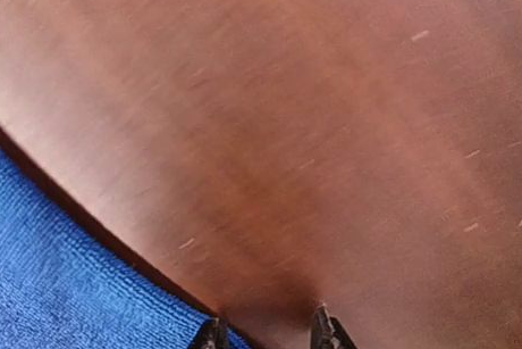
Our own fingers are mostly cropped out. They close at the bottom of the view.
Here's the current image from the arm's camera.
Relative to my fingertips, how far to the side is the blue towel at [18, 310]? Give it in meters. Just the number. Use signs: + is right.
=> -0.071
